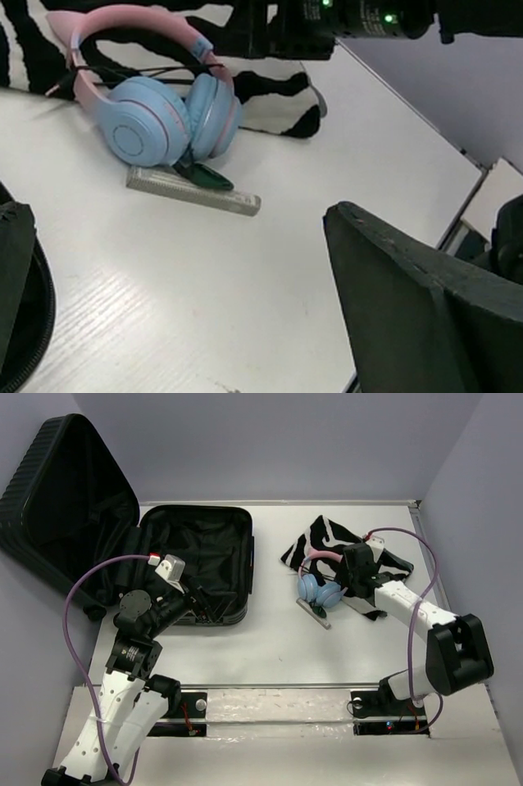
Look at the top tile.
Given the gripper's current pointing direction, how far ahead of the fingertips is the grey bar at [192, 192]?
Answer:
0.214 meters.
